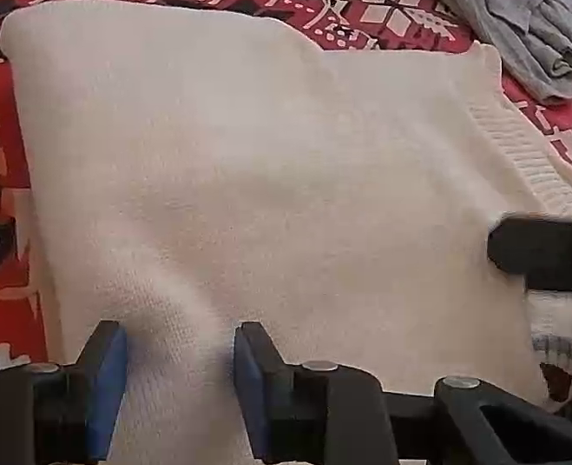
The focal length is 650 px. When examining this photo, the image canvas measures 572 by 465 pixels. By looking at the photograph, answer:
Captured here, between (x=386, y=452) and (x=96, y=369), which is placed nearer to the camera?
(x=386, y=452)

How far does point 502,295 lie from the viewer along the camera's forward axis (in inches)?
8.32

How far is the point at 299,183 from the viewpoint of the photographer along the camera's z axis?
204mm

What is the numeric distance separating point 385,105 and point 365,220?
0.365 ft

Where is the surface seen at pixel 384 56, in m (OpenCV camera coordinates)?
(0.055, -0.094, 0.339)

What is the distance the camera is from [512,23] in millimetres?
447

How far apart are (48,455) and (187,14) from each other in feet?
0.649

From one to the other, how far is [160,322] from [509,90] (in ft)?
1.050

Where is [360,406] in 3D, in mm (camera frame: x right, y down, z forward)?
(11, 25, 91)

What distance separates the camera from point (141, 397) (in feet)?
0.488

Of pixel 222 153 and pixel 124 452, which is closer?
pixel 124 452

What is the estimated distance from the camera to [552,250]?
19.7 cm

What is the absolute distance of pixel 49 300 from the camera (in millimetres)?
178

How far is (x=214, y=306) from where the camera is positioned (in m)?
0.166

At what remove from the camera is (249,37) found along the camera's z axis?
245 mm

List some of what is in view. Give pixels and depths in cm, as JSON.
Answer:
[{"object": "ribbed hem", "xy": [520, 132], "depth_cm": 33.0}, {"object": "cream knit sweater", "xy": [269, 158], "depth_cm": 20.6}]

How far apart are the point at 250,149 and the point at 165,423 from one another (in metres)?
0.094
